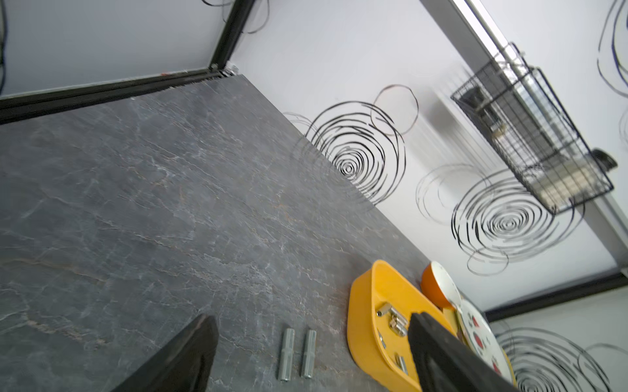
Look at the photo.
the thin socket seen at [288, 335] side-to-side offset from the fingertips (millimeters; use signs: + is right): -27
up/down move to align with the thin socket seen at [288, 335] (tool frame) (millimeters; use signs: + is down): 168
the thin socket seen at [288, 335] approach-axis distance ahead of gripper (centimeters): 10.3
